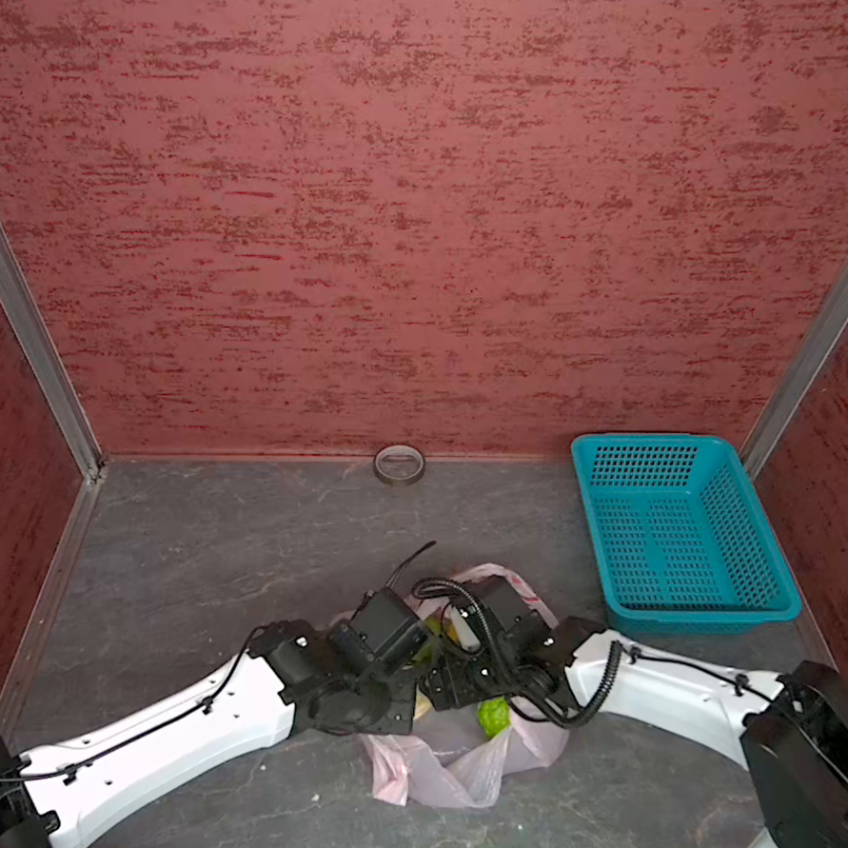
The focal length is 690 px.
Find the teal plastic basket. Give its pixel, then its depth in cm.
(684, 542), 113.0 cm
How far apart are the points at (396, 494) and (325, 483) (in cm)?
12.5
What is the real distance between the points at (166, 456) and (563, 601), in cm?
74.6
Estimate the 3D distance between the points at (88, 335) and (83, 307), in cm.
5.2
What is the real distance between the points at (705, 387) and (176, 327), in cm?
86.6
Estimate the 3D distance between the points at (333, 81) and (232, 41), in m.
0.116
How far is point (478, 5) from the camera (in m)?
0.741
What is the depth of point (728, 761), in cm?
90.1
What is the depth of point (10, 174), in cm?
88.9
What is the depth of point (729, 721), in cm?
51.1
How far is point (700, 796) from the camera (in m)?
0.873
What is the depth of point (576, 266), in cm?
97.9
